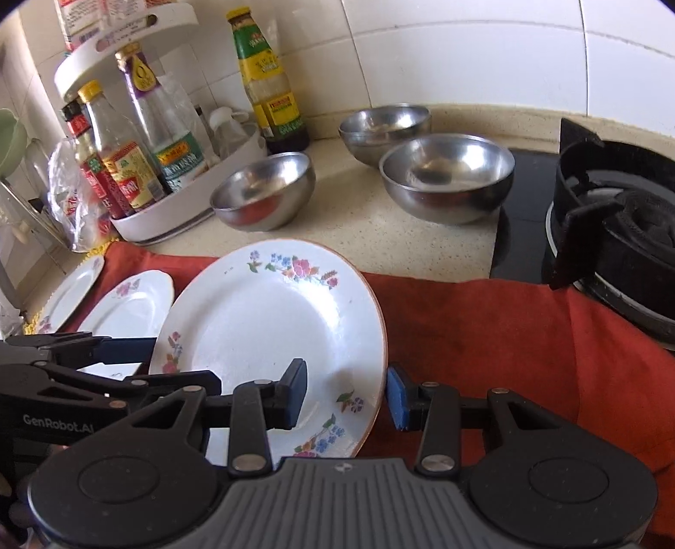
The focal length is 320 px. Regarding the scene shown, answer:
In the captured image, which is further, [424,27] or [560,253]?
[424,27]

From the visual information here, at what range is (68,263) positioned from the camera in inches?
21.13

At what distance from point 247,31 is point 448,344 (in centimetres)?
48.4

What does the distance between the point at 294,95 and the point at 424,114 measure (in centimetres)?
26.0

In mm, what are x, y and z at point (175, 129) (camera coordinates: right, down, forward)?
(-204, -186, 341)

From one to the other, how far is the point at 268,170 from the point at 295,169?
3.9 cm

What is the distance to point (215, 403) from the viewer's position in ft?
0.277

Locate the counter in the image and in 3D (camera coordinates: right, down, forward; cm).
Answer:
[366, 226], at (2.7, -4.4, 29.6)

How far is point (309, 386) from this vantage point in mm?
148

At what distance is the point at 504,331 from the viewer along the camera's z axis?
0.165 meters

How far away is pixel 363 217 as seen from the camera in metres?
0.308

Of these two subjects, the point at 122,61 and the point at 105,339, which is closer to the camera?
the point at 105,339

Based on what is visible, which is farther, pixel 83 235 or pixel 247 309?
pixel 83 235

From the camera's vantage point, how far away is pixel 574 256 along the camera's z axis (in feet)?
0.486

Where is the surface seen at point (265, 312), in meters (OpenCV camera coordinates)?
(-0.042, 0.022, 0.184)

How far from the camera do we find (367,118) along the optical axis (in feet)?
1.251

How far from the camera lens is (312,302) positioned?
0.173m

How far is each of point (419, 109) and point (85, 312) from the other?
0.490 m
